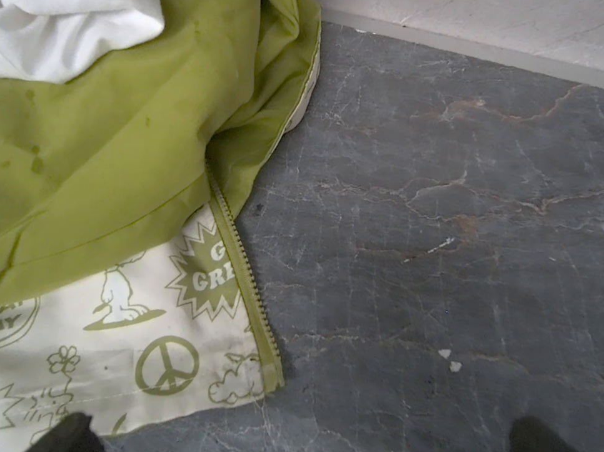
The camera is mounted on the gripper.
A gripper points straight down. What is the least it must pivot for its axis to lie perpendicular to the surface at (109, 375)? 18°
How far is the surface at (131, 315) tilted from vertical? 64°
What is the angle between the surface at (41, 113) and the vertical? 77°
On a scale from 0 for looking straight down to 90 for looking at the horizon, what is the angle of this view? 27°
